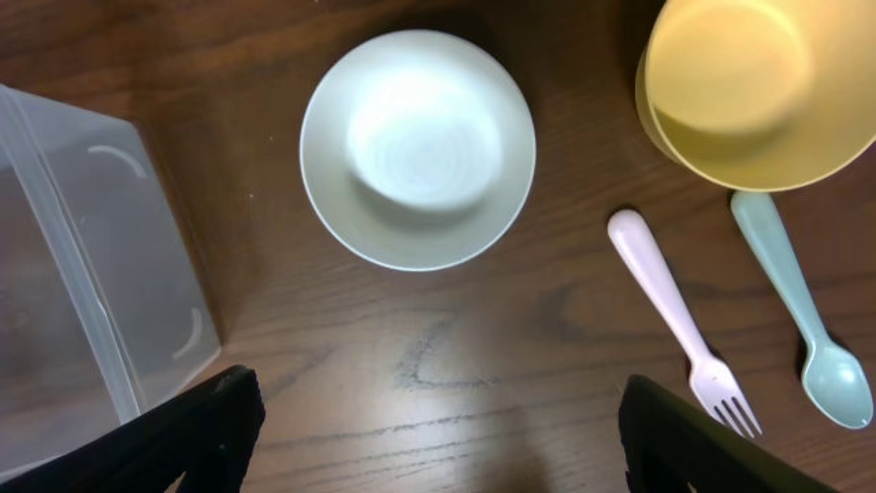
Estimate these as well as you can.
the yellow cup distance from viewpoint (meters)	0.249
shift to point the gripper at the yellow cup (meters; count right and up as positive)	[0.182, 0.054]
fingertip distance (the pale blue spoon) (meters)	0.305
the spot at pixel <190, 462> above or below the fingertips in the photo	below
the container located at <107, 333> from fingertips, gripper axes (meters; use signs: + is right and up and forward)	[-0.142, -0.043, 0.085]
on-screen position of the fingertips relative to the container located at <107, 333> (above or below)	below
